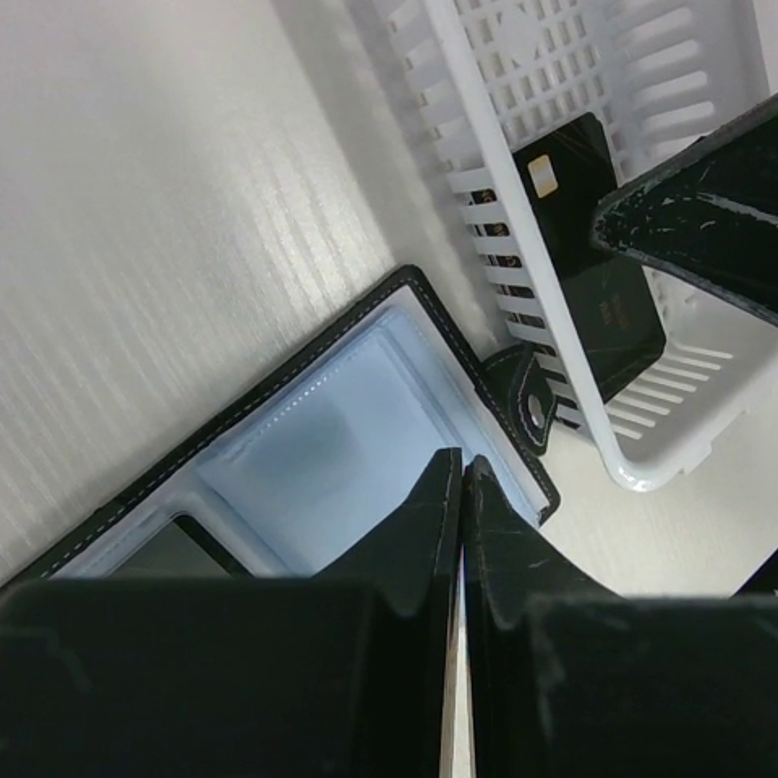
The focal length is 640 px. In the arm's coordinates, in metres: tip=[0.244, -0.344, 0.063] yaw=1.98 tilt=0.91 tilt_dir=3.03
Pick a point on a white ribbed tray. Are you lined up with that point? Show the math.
White ribbed tray: pixel (503, 72)
Spot straight below the gripper: (383, 442)
Gap right in the image ≈ 0.040 m
Gap up in the image ≈ 0.110 m
Image right, in the arm's axes = (cos(yaw), sin(yaw)) = (cos(1.98), sin(1.98)) = (-0.398, 0.917)
Image up, in the arm's axes = (-sin(yaw), cos(yaw)) = (-0.917, -0.398)
Move = gap right · image right + gap up · image up = 0.040 · (-0.398, 0.917) + 0.110 · (-0.917, -0.398) = (-0.117, -0.007) m
Target = tip + move = (0.244, -0.344) + (-0.117, -0.007) = (0.127, -0.351) m
Distance to move = √((-0.117)² + (-0.007)²) = 0.117 m
Lined up (within 0.02 m)? 0.117 ≥ 0.02, so no
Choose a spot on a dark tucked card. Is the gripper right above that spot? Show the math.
Dark tucked card: pixel (564, 169)
Spot straight below the gripper: (383, 442)
Gap right in the image ≈ 0.059 m
Gap up in the image ≈ 0.082 m
Image right, in the arm's axes = (cos(yaw), sin(yaw)) = (cos(1.98), sin(1.98)) = (-0.398, 0.917)
Image up, in the arm's axes = (-sin(yaw), cos(yaw)) = (-0.917, -0.398)
Move = gap right · image right + gap up · image up = 0.059 · (-0.398, 0.917) + 0.082 · (-0.917, -0.398) = (-0.099, 0.021) m
Target = tip + move = (0.244, -0.344) + (-0.099, 0.021) = (0.145, -0.323) m
Distance to move = √((-0.099)² + 0.021²) = 0.101 m
Lined up (within 0.02 m)? 0.101 ≥ 0.02, so no
